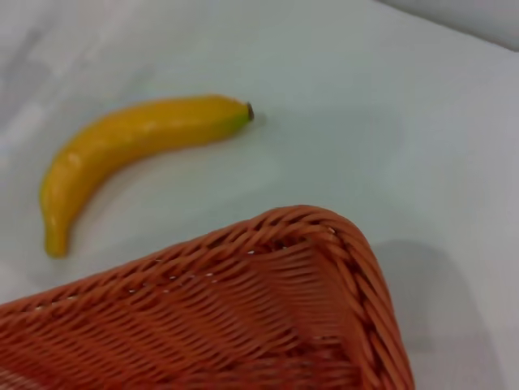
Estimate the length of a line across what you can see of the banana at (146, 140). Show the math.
Physical size ≈ 14.6 cm
Opposite edges: (42, 215), (210, 95)
Apparent size = √((210 - 42)² + (215 - 95)²) = 206 px
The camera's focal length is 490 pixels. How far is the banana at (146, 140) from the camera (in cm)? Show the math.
Depth = focal length × physical size / apparent size = 490 × 14.6 / 206 = 34.7 cm
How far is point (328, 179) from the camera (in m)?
0.337
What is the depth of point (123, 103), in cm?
42.1
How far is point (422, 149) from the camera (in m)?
0.330
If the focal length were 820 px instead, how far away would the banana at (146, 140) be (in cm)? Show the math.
Depth = focal length × physical size / apparent size = 820 × 14.6 / 206 = 58.1 cm
